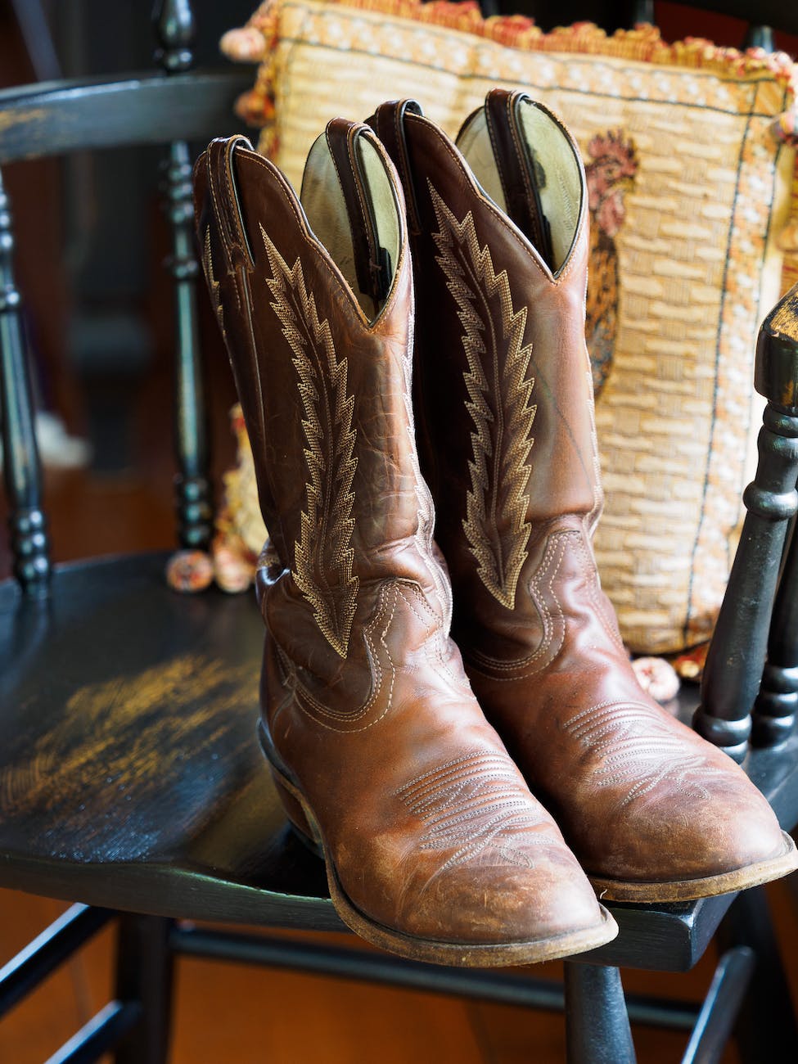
Work out how far the boot sole located at 411,942 is from the camera's viewpoint.
I'd say 72.2cm.

what's the real distance the brown leather cowboy boot located at 367,579 to the boot sole located at 411,942
Around 15.9cm, point to point.

Can you measure the boot shaft located at 322,358 to the boot pull tab located at 358,209?
I'd say 6.9cm.

What is the depth value of the brown leather cowboy boot located at 367,579?
Depth: 79.1cm.

Tell me the distance from the viewpoint to the boot shaft located at 322,358.
About 77.6cm from the camera.

Which one is more in the foreground, the spot at 669,499 or the spot at 529,503?
Going with the spot at 529,503.

